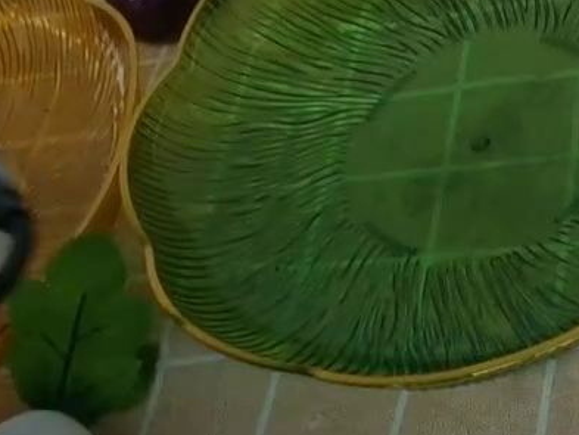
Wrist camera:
**Question:** Given the spot at pixel <226, 429> and the spot at pixel <83, 192>, return the one closer to the camera.
[a] the spot at pixel <83, 192>
[b] the spot at pixel <226, 429>
**Answer:** [b]

**Question:** In this picture, how far from the camera is the spot at pixel <117, 415>?
[a] 2557 mm
[b] 843 mm
[c] 1468 mm
[d] 484 mm
**Answer:** [d]

**Question:** how far away is the green plate near <458, 115> from the camera in this shot
[a] 1038 mm
[b] 499 mm
**Answer:** [b]

**Question:** the spot at pixel <80, 391> or the spot at pixel <117, 59> nearer to camera
[a] the spot at pixel <80, 391>
[b] the spot at pixel <117, 59>
**Answer:** [a]

**Question:** How far back from the lens is the spot at pixel <438, 27>?
[a] 356 mm
[b] 531 mm
[c] 161 mm
[d] 239 mm
**Answer:** [b]

